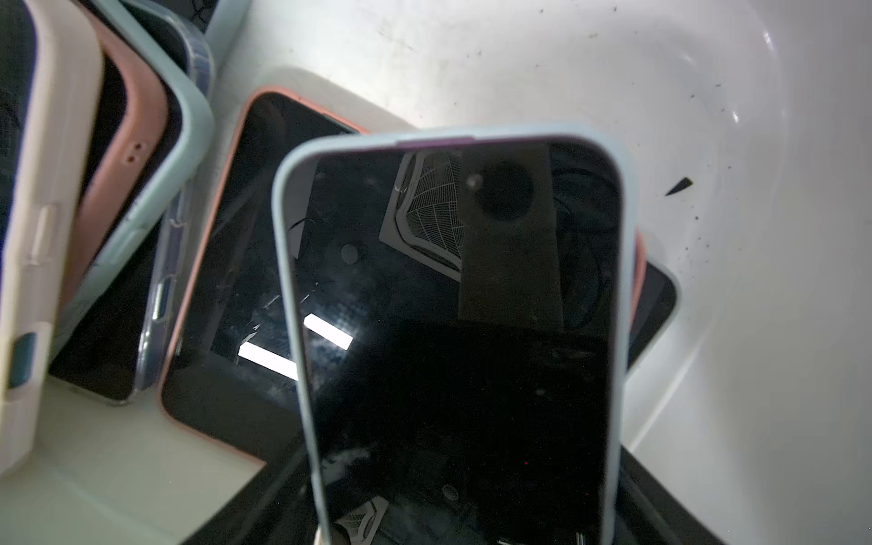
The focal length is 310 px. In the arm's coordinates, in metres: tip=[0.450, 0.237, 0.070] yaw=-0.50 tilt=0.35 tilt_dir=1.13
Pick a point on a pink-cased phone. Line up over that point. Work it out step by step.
Pink-cased phone: at (137, 135)
Going straight down, the gripper lands at: (447, 372)
Error right in the image: about -0.096 m
Error up in the image: about 0.086 m
Image right, in the arm's axes = (cos(yaw), sin(yaw)) = (cos(-0.50), sin(-0.50)) = (0.878, -0.479)
Image up, in the arm's axes = (-sin(yaw), cos(yaw)) = (0.479, 0.878)
Move = error right * image right + error up * image up = -0.096 * (0.878, -0.479) + 0.086 * (0.479, 0.878) = (-0.043, 0.121) m
Target = tip + move = (0.450, 0.237) + (-0.043, 0.121) = (0.407, 0.358) m
Length of the move = sqrt((-0.043)^2 + 0.121^2) = 0.128 m
Already lined up (within 0.02 m)? 0.128 >= 0.02, so no
